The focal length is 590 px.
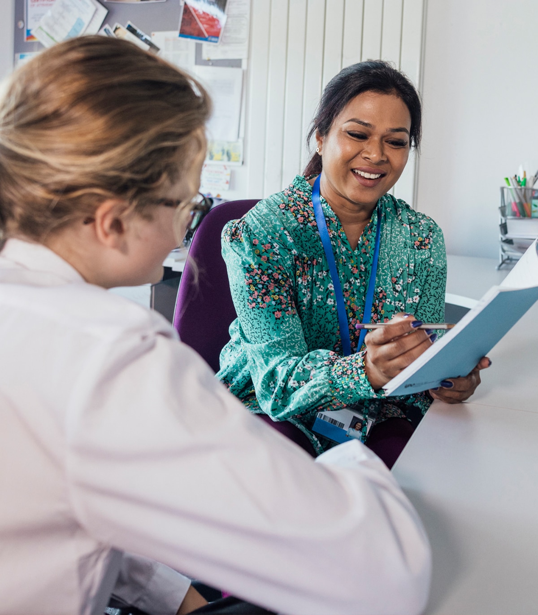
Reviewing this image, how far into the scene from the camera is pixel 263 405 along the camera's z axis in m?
1.13

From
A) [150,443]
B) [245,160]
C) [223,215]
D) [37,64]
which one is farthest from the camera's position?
[245,160]

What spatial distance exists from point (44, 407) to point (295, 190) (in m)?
1.00

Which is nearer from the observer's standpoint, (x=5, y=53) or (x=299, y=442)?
(x=299, y=442)

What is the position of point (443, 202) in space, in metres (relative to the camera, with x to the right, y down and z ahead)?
(0.67, -0.40, 2.28)

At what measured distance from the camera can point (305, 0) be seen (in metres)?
2.34

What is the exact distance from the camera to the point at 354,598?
44cm

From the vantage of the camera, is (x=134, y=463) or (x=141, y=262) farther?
(x=141, y=262)

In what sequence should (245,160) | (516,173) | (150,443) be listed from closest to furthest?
(150,443), (516,173), (245,160)

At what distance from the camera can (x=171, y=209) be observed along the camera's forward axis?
564mm

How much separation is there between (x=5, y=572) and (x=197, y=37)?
252 cm

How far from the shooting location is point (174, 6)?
258 cm

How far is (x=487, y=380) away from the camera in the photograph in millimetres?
1063

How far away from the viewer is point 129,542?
0.42m

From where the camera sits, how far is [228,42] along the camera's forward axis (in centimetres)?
251

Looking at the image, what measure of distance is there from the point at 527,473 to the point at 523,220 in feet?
4.31

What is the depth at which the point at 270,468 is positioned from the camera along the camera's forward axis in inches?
16.8

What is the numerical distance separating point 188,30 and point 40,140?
233 cm

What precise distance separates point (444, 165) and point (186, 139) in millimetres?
1900

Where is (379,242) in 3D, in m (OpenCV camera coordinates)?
(0.25, -0.14, 1.31)

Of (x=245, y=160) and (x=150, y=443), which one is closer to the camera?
(x=150, y=443)

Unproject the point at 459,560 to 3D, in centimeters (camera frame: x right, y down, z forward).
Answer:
(18, 24, 56)

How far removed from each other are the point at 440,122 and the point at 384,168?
106 cm
